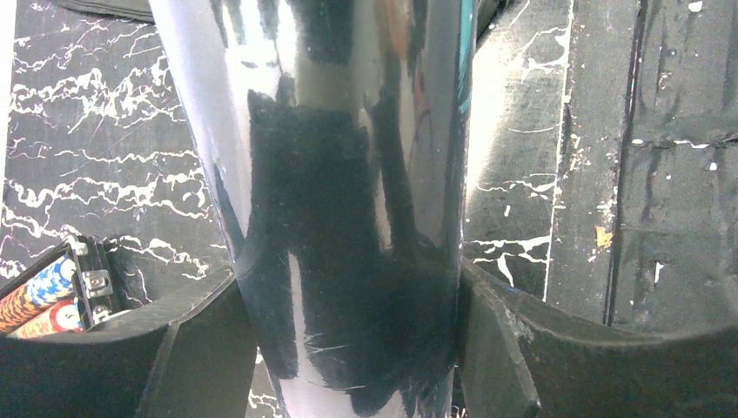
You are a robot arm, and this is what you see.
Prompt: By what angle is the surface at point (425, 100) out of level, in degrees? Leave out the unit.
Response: 62

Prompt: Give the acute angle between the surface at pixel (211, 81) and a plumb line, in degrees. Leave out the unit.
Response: 61

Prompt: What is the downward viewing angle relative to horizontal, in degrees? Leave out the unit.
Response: 66

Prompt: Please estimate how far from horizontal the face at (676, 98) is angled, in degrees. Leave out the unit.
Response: 4

